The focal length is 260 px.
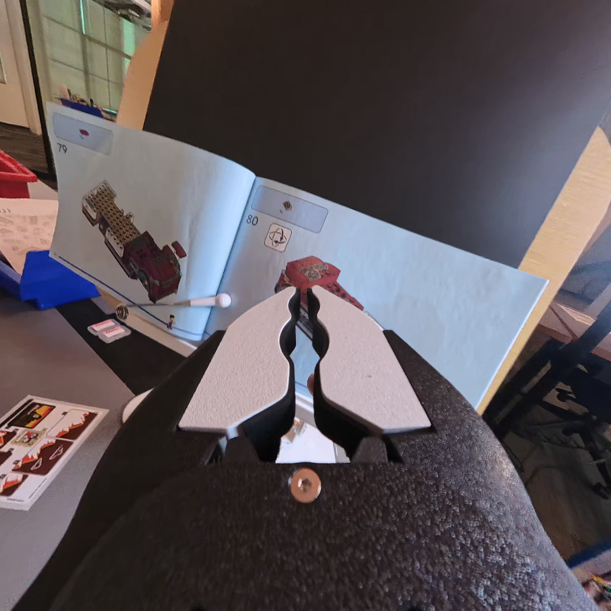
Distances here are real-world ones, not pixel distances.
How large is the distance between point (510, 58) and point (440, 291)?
13.0cm

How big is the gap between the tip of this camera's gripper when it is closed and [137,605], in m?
0.12

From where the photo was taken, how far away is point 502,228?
14.7cm

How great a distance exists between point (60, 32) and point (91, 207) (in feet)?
24.48

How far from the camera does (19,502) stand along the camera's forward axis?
0.21 meters

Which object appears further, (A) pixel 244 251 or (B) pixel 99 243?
(B) pixel 99 243

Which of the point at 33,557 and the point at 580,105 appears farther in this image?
the point at 33,557

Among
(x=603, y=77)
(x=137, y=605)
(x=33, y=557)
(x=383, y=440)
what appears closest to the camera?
(x=137, y=605)

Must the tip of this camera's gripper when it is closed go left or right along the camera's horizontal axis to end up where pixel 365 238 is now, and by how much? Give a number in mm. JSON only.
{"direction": "right", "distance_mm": 38}

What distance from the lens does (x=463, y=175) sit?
0.488ft

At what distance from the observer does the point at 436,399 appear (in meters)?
0.07

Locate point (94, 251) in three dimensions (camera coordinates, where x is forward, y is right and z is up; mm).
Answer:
(213, -176, 45)

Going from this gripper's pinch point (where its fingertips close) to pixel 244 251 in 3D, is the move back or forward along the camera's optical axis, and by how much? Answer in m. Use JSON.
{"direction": "forward", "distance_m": 0.037}

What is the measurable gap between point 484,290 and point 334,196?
107mm

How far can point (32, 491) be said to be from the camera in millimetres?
218

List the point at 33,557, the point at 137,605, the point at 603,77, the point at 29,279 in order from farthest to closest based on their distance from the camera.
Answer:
the point at 29,279 > the point at 33,557 > the point at 603,77 > the point at 137,605

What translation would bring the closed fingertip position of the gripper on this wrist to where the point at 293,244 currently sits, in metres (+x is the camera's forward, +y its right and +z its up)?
(0.028, -0.008, 0.032)

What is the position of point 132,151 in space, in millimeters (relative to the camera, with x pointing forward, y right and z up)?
(185, -125, 111)

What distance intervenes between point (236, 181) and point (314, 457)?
30.4 centimetres

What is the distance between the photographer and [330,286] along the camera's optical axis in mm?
169

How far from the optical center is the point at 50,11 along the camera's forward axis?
4.28 meters

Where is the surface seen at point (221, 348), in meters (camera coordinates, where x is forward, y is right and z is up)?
(0.087, -0.029, -0.015)

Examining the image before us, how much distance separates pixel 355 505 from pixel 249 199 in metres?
0.18

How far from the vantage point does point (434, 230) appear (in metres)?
0.15

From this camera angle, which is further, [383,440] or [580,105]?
[580,105]

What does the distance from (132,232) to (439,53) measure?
0.23 m

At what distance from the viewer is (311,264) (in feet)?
0.56
